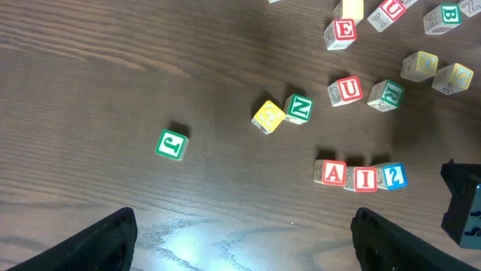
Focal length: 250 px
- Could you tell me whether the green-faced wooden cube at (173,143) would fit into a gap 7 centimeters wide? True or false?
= True
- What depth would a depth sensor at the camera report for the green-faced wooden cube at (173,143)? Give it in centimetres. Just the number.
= 29.1
